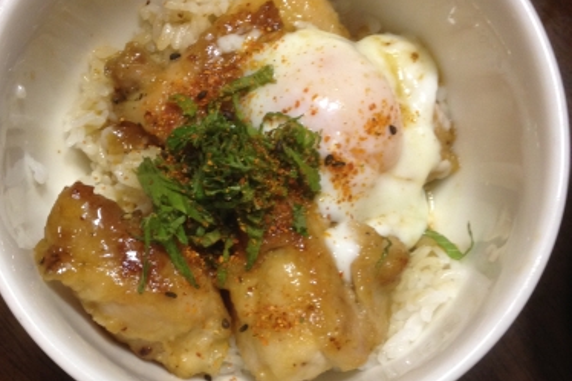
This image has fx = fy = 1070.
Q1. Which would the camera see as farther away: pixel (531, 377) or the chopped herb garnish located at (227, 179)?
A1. Pixel (531, 377)

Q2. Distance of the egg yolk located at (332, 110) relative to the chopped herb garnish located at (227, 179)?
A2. 0.031 meters

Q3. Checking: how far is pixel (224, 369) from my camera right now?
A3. 0.255 meters

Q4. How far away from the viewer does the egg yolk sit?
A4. 0.251 meters

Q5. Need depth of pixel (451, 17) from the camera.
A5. 0.252 meters

